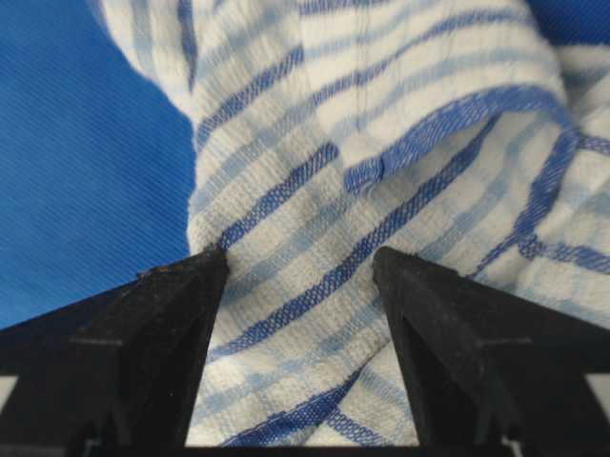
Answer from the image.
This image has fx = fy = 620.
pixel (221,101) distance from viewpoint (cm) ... 17.2
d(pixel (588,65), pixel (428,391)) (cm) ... 10.2
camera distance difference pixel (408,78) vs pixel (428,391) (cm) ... 2.2
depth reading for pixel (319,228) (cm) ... 17.0
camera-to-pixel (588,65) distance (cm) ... 16.7
